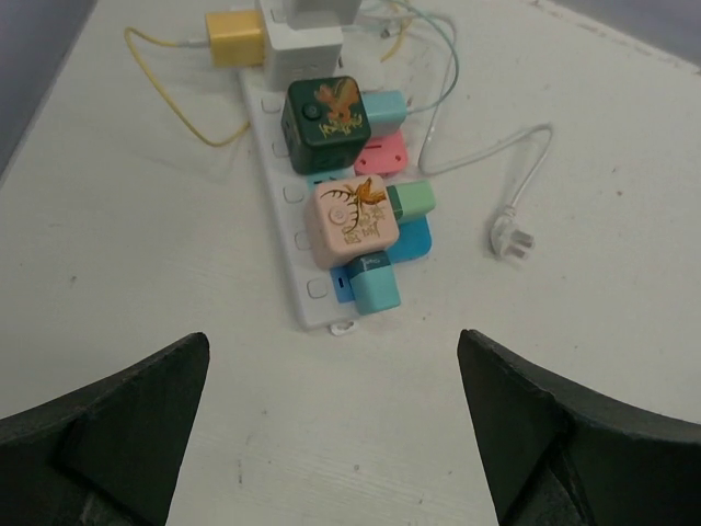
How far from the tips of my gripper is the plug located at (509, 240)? 30.9 centimetres from the fingertips.
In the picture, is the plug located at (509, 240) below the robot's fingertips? No.
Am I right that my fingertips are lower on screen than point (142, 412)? No.
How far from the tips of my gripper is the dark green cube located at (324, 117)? 21.9 centimetres from the fingertips.
